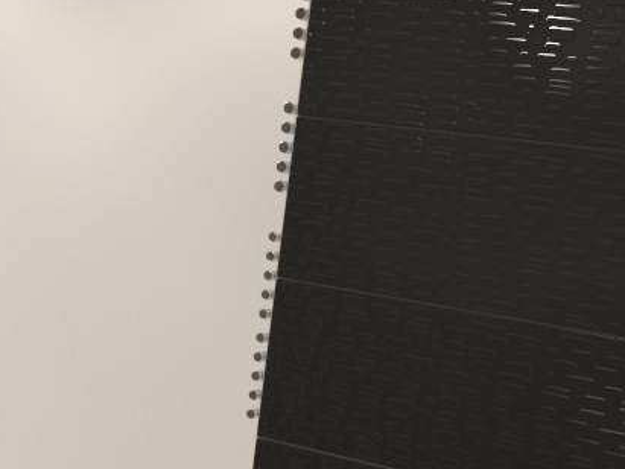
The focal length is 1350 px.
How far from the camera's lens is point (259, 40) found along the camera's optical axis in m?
3.66

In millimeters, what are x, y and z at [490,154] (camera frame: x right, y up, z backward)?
(280, 127, -2177)

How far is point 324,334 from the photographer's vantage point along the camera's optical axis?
2.29 metres

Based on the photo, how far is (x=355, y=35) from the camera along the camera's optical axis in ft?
7.44

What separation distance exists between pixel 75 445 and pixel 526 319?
2.09 m

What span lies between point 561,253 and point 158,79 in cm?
190

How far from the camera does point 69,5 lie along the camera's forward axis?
12.8ft

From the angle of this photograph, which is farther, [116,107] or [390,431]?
[116,107]

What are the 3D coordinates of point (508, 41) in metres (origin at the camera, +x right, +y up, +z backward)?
(0.31, 0.30, -2.16)

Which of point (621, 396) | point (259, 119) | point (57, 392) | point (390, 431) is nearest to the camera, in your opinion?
point (621, 396)

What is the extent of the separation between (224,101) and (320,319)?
4.98 ft

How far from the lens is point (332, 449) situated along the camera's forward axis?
229 cm

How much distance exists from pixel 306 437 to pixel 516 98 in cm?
67

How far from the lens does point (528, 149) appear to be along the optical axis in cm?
215

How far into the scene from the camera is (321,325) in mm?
2296

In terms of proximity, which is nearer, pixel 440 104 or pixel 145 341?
pixel 440 104

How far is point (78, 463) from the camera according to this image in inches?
154

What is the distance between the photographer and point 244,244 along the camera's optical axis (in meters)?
3.68

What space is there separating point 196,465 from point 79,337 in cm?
52

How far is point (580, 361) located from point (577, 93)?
41 cm

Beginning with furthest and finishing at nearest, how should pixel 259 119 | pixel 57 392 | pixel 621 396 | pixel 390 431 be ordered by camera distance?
pixel 57 392
pixel 259 119
pixel 390 431
pixel 621 396

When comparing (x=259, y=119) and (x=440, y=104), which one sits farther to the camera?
(x=259, y=119)

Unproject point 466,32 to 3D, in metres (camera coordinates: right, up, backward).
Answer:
(0.24, 0.32, -2.19)
